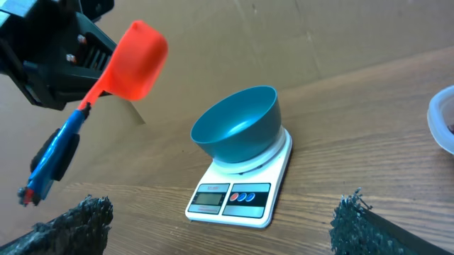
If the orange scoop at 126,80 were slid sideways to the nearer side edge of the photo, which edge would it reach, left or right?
left
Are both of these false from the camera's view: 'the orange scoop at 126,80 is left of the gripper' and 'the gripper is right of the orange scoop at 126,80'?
no
